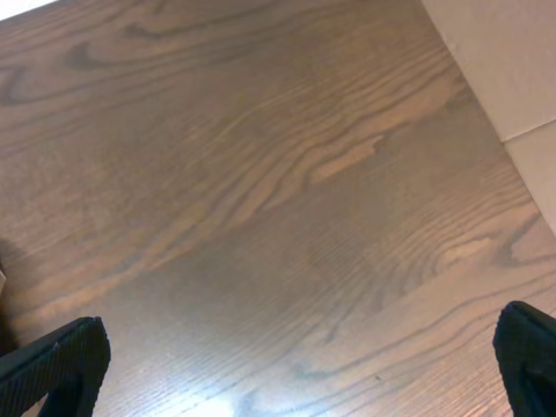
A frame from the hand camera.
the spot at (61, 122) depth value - 17.9 in
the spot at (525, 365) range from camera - 2.8 in
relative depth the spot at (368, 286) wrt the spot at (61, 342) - 15.7 in
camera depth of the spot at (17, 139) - 17.5 in
